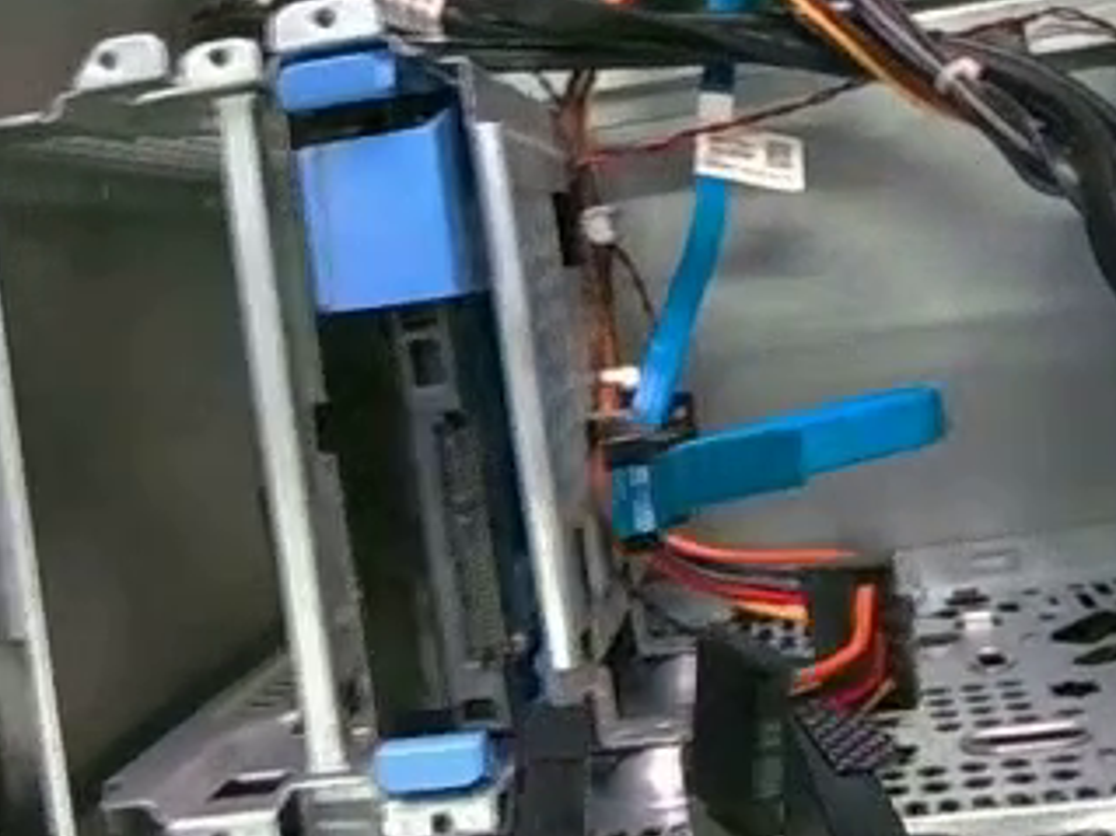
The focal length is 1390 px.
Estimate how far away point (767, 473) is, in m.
0.239
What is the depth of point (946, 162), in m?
0.357
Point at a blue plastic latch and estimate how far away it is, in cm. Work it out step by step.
Pixel: (428, 764)
Endpoints: (375, 771), (489, 759)
Span in pixels = sqrt((489 - 375)^2 + (771 - 759)^2) = 115 px
Actual span ≈ 1.8 cm
Depth = focal length * actual span / span in pixels = 1390 * 1.8 / 115 = 21.8 cm
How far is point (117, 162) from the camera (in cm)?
28.3
